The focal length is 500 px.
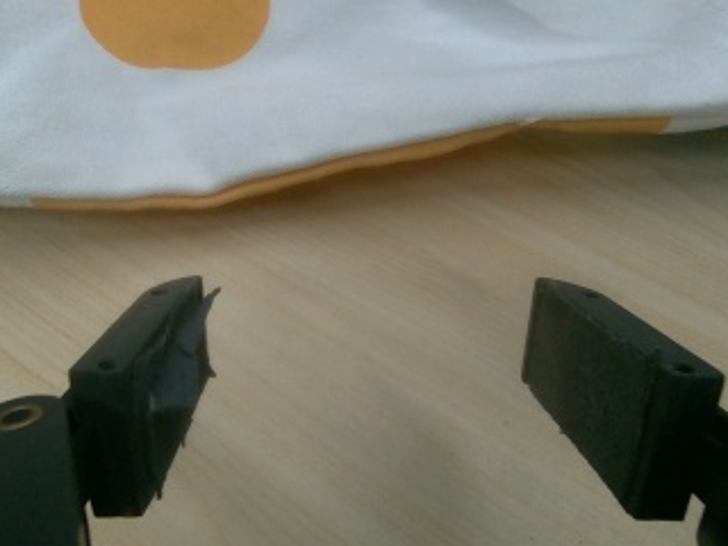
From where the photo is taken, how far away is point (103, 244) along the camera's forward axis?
0.17 meters

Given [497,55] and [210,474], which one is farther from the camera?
[497,55]

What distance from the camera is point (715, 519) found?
0.228ft

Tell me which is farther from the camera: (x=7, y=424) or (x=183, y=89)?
(x=183, y=89)

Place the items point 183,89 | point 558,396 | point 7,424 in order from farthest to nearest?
1. point 183,89
2. point 558,396
3. point 7,424

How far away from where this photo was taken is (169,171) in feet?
0.58

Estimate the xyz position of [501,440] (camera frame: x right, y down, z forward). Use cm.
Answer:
(4.2, 5.2, 15.8)

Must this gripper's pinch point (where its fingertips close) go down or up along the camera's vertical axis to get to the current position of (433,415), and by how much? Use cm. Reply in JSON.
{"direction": "down", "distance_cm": 3.9}

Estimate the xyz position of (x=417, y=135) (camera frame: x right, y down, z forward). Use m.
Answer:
(0.020, -0.052, 0.189)

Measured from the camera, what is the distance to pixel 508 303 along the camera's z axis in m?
0.18

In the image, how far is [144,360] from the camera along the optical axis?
6.8 cm

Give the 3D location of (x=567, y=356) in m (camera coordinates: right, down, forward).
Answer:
(0.036, 0.015, 0.091)

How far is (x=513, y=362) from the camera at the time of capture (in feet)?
0.56

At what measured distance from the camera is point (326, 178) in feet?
0.66

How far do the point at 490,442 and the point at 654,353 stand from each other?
0.09m

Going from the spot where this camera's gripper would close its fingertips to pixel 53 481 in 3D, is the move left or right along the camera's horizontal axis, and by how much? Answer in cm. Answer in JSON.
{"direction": "left", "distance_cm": 3.2}

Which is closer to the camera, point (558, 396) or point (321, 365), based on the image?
point (558, 396)

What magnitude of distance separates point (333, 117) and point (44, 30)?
5.12 inches

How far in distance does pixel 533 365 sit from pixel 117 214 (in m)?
0.15

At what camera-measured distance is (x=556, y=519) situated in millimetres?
149

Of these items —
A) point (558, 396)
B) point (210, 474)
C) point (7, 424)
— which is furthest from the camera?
point (210, 474)

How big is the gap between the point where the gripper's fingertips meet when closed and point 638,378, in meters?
0.06

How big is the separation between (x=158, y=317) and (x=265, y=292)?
0.303 ft

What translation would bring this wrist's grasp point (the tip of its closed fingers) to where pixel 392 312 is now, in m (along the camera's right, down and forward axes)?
(0.011, 0.007, 0.062)

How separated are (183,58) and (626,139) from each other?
200mm

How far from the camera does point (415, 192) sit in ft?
0.67

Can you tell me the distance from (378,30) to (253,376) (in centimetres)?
15.2
